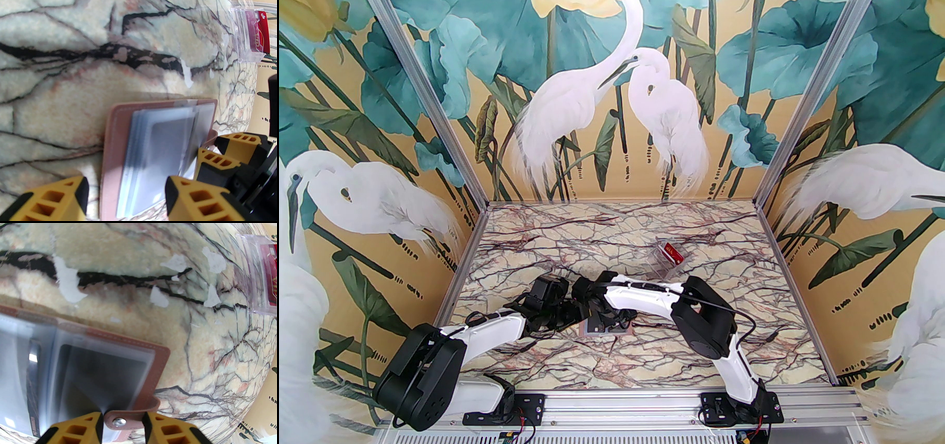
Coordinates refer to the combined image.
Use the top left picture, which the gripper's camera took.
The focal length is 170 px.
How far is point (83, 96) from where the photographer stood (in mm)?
79

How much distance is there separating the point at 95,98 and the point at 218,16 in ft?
0.640

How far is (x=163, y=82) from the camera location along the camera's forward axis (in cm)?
11.7

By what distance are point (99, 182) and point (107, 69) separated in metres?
0.073

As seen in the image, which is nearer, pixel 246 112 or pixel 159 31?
pixel 159 31

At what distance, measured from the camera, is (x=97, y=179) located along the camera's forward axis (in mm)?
98

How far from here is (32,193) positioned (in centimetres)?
5.9

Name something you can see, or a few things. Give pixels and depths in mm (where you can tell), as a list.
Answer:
- clear sleeve (204, 114)
- card holder (112, 134): 89 mm
- black card (166, 143)
- red card (261, 32)
- clear box (239, 38)

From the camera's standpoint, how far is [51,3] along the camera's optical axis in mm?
54

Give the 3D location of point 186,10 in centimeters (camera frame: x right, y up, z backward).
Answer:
(4.4, 8.7, -11.8)

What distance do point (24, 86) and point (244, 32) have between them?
34.3 cm

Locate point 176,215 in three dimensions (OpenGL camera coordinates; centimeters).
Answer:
(2.1, -5.6, -7.1)

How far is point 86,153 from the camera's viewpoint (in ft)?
0.290

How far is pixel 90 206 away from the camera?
0.329 ft

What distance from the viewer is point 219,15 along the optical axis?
0.555 ft

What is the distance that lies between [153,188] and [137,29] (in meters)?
0.126

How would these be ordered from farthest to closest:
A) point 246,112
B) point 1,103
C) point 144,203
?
point 246,112
point 144,203
point 1,103

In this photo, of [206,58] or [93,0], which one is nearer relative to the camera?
[93,0]
